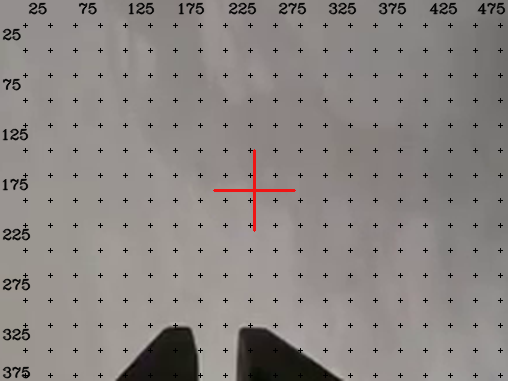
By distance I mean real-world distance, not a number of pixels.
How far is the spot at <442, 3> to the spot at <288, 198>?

0.136m.

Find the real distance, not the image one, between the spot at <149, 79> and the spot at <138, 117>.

0.021m.

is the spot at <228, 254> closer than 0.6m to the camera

Yes.

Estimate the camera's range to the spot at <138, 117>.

0.307m.

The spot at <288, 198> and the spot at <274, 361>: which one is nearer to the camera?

The spot at <274, 361>.

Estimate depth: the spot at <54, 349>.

0.239m.

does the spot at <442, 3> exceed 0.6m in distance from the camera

No.

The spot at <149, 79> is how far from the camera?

0.320m.

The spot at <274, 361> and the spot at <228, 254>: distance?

0.176m.

